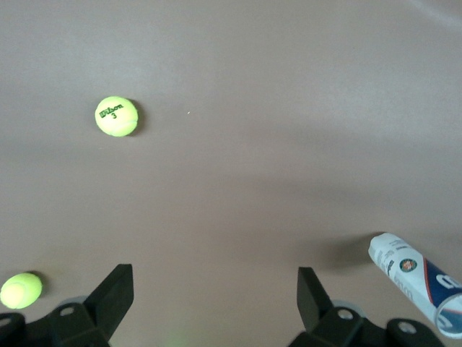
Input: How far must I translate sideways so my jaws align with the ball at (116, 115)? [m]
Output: left: 0.183
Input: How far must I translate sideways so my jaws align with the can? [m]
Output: right: 0.319
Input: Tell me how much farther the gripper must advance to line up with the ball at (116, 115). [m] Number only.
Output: 0.308
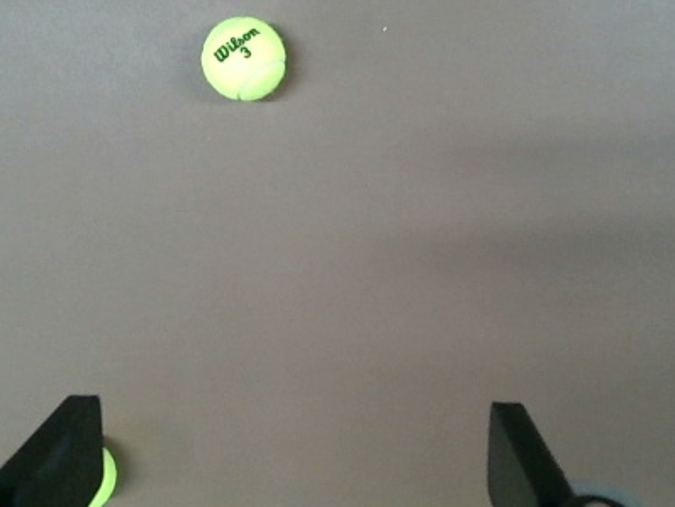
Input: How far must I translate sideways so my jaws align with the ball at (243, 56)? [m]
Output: left: 0.064
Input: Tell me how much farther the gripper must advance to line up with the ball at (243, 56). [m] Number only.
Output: 0.366
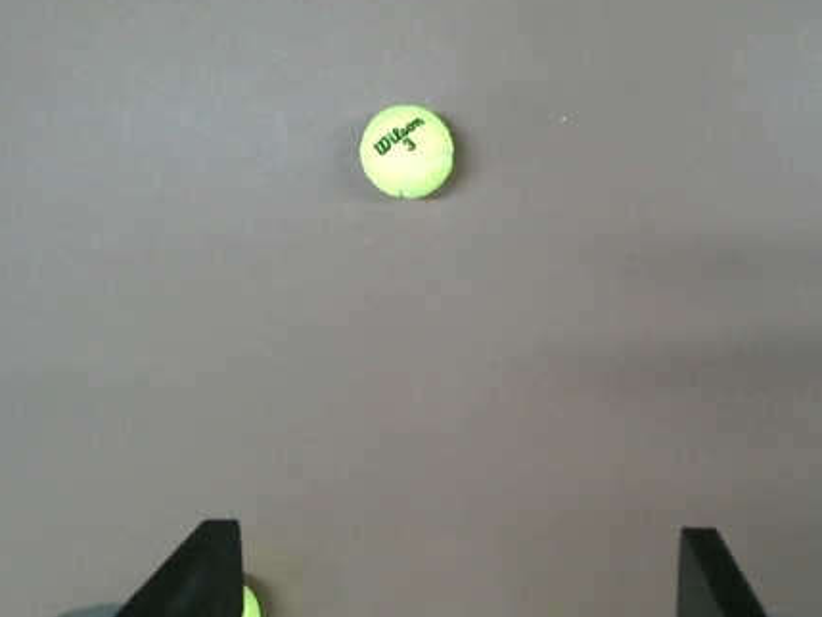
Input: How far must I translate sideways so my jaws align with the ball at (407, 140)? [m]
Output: left: 0.062
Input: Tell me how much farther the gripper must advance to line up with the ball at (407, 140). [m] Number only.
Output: 0.375
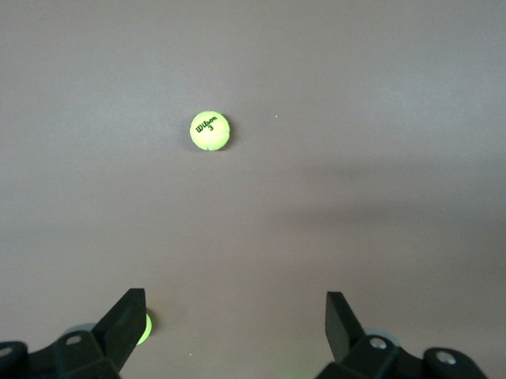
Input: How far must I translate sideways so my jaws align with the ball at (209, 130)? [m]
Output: left: 0.066
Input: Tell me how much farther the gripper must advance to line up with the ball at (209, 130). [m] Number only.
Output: 0.360
